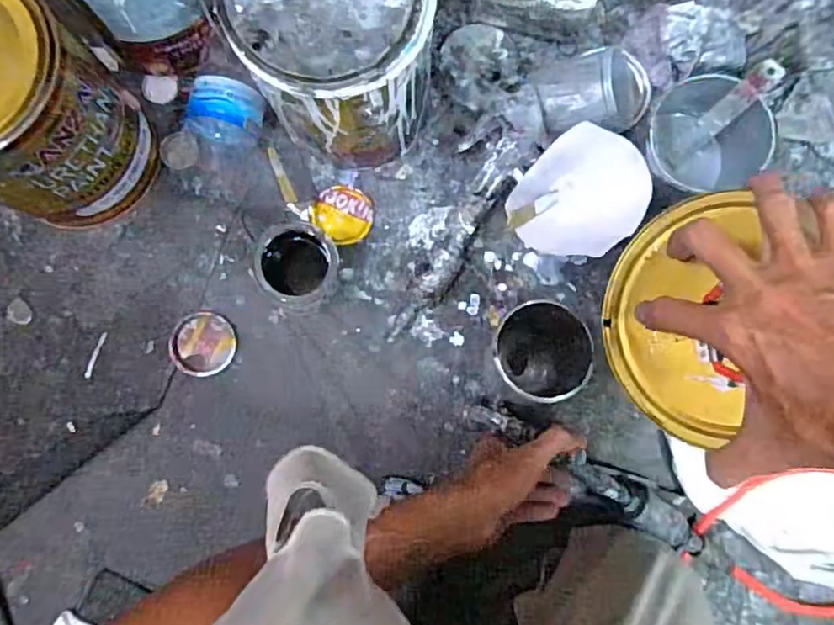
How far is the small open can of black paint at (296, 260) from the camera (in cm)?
59.0
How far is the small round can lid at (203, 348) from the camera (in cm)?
62.4
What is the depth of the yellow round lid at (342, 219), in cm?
64.7
